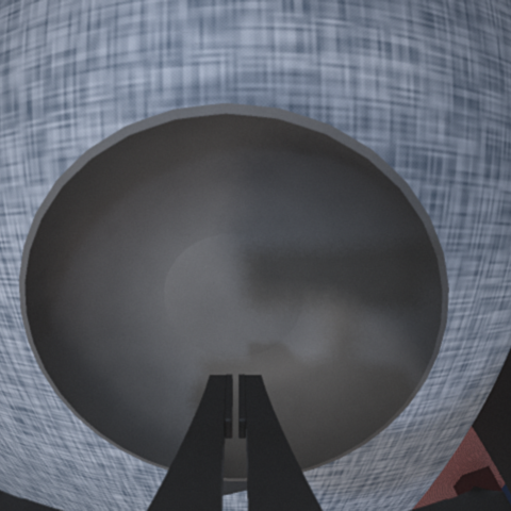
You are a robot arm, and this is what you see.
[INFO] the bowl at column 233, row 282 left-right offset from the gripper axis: 0.001 metres left.
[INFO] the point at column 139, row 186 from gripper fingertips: 0.081 metres.
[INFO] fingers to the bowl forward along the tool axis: 0.055 metres.
